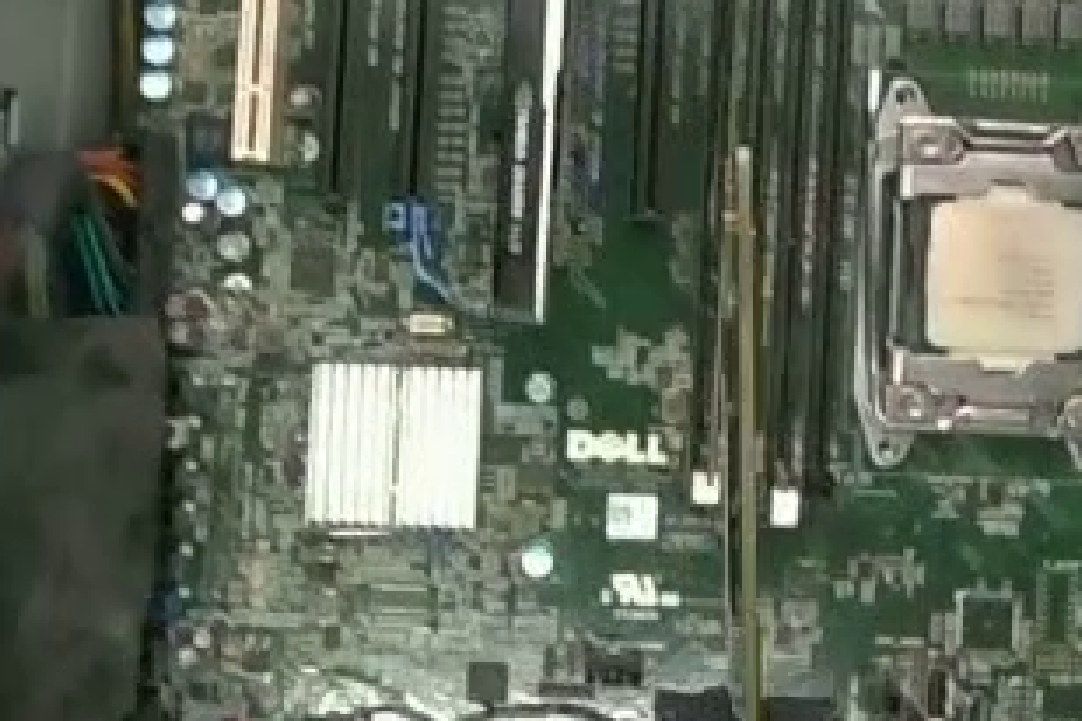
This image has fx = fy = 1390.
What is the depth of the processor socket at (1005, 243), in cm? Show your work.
Real size ≈ 8.2 cm
Endpoints: (996, 434), (1012, 123)
Apparent size = √((1012 - 996)² + (434 - 123)²) = 311 px
Distance from the camera = focal length × real size / apparent size = 1390 × 8.2 / 311 = 36.6 cm
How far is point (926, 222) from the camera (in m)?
0.367
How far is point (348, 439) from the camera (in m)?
0.354
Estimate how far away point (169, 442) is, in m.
0.355
